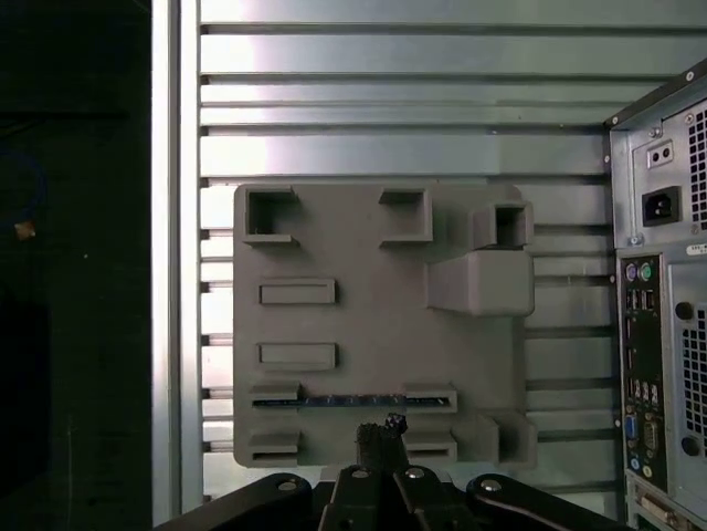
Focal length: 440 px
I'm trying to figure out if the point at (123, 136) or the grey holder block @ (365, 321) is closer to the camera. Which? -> the grey holder block @ (365, 321)
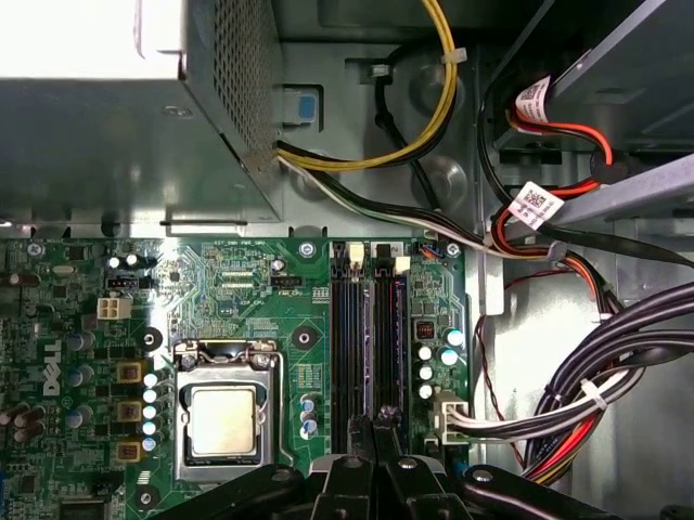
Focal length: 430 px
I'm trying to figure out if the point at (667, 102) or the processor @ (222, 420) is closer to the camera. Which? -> the point at (667, 102)
